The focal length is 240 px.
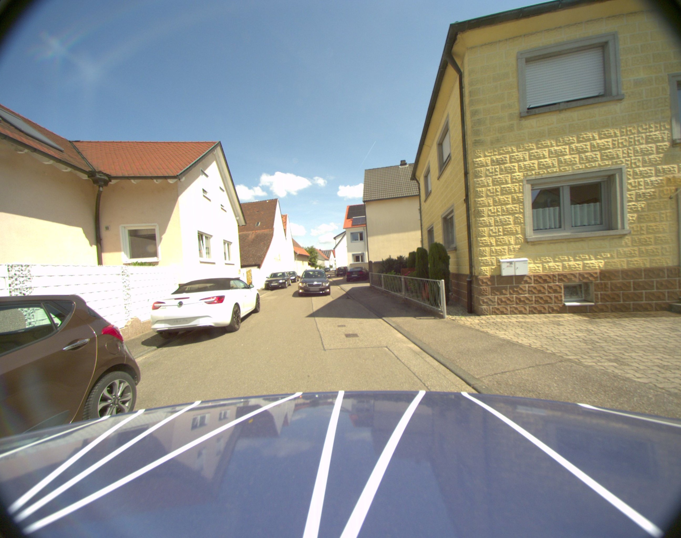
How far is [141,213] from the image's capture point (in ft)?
28.8

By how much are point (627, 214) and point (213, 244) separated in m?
14.4

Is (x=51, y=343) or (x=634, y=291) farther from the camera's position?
(x=634, y=291)

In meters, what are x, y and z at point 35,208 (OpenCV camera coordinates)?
(-8.65, -1.77, 6.76)

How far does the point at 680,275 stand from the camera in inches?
195

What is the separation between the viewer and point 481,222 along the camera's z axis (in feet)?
18.6

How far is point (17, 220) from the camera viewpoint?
6.33m

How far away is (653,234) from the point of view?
197 inches

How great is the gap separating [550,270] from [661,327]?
199 cm

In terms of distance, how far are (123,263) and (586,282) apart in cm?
1384

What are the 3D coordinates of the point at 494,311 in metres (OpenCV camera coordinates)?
(3.60, 0.94, 5.63)

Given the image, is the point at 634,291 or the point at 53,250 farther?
the point at 53,250

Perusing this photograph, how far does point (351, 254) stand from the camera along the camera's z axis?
32.1 m

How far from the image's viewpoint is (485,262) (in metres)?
5.69

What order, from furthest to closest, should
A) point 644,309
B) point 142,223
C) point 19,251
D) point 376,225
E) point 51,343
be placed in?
point 376,225, point 142,223, point 19,251, point 644,309, point 51,343

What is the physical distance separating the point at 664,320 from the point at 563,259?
84.8 inches

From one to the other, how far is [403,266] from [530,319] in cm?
897

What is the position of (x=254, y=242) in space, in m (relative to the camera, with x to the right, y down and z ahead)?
(-9.11, -3.02, 24.98)

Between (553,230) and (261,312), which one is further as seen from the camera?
(261,312)

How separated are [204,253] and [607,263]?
13566mm

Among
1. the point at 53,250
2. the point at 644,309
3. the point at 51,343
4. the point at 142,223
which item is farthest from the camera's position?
the point at 142,223

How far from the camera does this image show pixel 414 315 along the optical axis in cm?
733

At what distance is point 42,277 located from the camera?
451 centimetres
